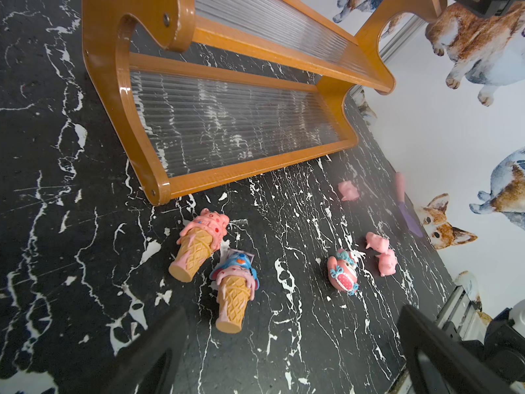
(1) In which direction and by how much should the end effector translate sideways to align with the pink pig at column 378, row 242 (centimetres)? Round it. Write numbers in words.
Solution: right: sixteen centimetres
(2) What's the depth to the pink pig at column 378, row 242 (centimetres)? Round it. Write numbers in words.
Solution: forty-two centimetres
